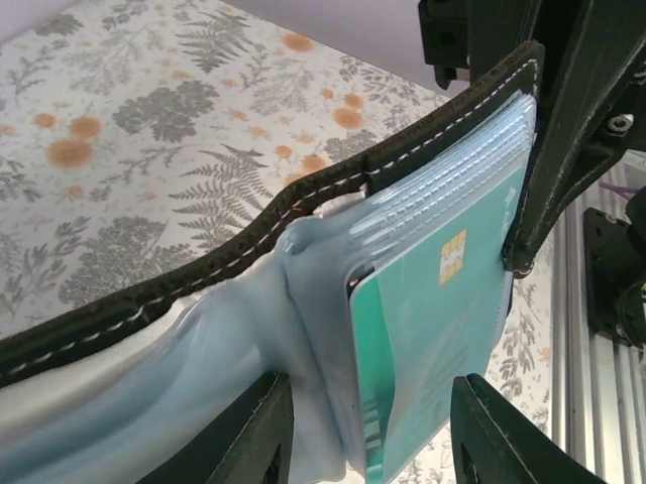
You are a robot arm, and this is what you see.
Question: Which lateral direction increases the gripper's distance from the teal card at (427, 312)?
Answer: left

Question: Which vertical direction in the frame moves the gripper away from the wallet at (358, 272)?
Answer: down

Question: To decrease the distance from the teal card at (427, 312), which vertical direction in the image should the gripper take?
Answer: up

